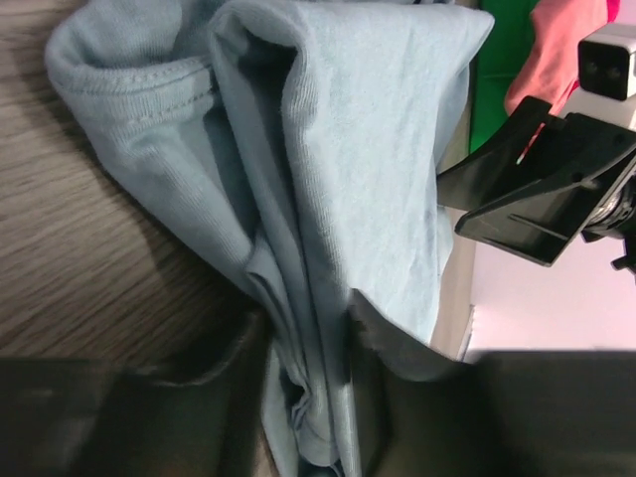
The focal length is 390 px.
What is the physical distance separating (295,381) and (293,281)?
45mm

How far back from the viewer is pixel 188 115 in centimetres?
8.9

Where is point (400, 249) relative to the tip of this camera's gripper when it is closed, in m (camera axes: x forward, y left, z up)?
(0.048, -0.045, 0.014)

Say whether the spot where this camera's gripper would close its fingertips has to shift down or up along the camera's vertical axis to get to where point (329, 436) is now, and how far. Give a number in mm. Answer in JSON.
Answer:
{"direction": "down", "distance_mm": 60}

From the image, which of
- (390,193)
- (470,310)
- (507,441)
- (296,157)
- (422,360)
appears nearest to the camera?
(507,441)

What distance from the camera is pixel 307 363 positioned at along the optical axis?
131 millimetres

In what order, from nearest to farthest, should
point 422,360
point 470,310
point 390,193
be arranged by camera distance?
point 422,360
point 390,193
point 470,310

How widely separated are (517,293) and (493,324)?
0.362 ft

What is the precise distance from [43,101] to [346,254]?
8.1cm

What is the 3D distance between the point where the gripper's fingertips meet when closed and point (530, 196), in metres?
0.179

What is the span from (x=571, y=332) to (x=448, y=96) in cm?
77.9

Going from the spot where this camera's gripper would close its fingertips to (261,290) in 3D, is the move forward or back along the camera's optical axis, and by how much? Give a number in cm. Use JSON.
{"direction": "back", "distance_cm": 3.7}

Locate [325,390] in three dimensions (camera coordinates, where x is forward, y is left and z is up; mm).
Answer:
(137, -2, -53)

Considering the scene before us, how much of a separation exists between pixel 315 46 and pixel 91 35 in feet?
0.156

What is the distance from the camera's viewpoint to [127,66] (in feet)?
0.267

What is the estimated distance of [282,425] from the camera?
0.164 metres

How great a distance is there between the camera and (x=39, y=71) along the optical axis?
0.240 feet

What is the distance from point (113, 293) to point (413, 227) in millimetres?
154

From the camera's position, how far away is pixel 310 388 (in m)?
0.138

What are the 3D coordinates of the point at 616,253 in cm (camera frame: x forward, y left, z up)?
(69.9, -53.9, -2.4)

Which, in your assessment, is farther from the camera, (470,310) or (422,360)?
(470,310)

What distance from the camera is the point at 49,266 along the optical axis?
8.0 centimetres

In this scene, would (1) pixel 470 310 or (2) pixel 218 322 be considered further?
(1) pixel 470 310

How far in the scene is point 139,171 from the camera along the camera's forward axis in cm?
8.4

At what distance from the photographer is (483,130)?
0.493 m

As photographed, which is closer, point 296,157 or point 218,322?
point 296,157

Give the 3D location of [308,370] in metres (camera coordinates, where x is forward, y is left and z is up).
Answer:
(0.133, 0.004, -0.044)
